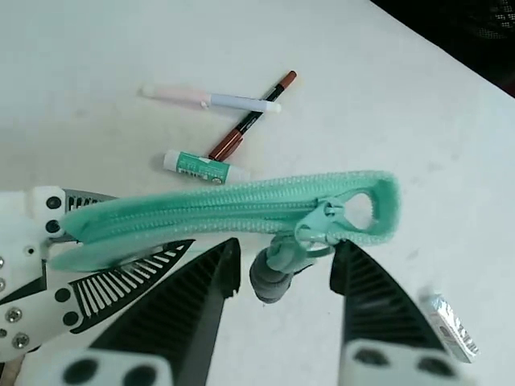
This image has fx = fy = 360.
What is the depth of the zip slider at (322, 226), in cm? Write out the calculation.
Real size ≈ 2.1 cm
Endpoints: (303, 247), (343, 206)
Size in the image = √((343 - 303)² + (247 - 206)²) = 57 px
Depth = focal length × real size / size in the image = 360 × 2.1 / 57 = 13.3 cm
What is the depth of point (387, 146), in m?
0.393
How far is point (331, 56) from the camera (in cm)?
42.4
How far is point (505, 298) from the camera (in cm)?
35.3
